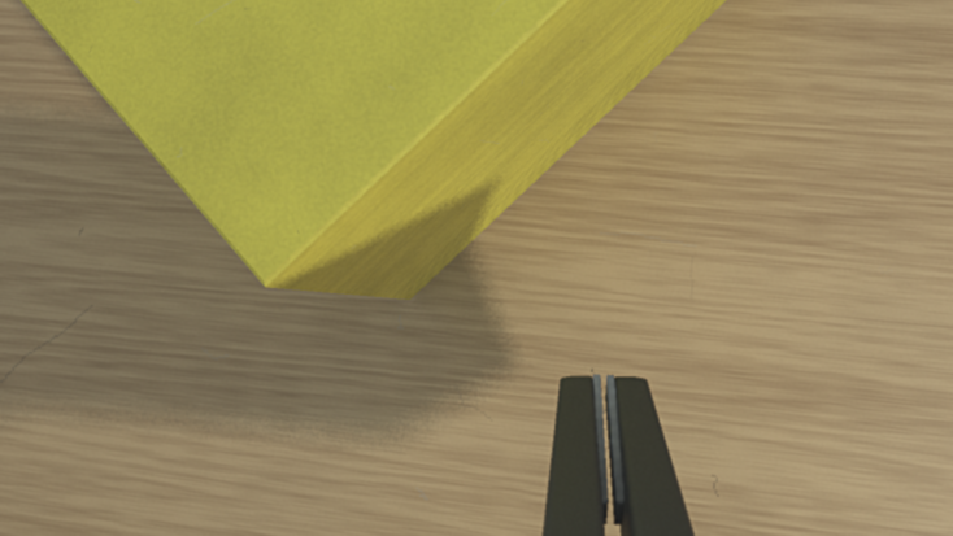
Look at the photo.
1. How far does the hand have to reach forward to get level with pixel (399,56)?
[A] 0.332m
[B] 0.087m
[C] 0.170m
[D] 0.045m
D
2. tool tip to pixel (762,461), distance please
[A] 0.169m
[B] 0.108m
B
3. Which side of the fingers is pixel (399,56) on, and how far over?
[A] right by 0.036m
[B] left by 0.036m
B
